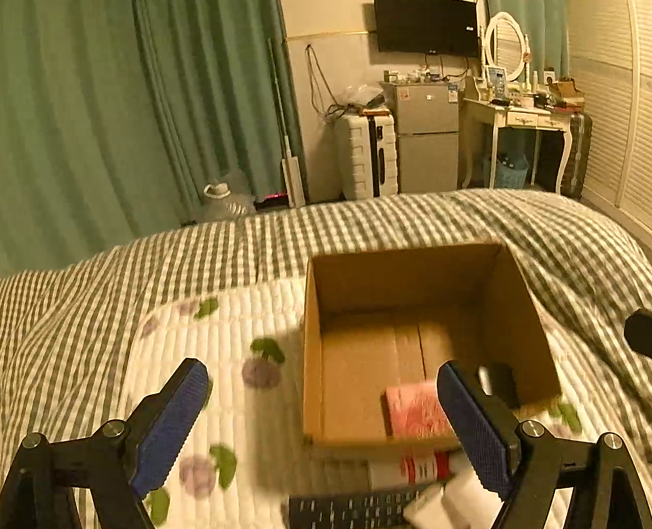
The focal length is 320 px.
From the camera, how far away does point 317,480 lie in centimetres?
26.7

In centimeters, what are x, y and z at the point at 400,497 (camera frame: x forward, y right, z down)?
(23.3, 7.0, 21.4)

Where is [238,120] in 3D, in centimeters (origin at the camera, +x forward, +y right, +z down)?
(194.4, -57.9, -97.4)

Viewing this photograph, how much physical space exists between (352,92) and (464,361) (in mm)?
1784

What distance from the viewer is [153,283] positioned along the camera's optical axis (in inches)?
18.29

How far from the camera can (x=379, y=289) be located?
0.372 meters

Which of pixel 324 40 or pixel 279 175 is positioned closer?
pixel 324 40

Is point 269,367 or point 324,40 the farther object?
point 324,40

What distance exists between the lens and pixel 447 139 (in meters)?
1.770

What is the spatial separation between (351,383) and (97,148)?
4.814ft

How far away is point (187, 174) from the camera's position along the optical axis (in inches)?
81.45

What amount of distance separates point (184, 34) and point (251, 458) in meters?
2.313

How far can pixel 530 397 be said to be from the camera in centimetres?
24.9

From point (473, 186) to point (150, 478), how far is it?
8.315 feet

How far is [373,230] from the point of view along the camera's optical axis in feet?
1.736

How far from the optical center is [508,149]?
6.662 ft

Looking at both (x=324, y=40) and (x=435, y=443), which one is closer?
(x=435, y=443)
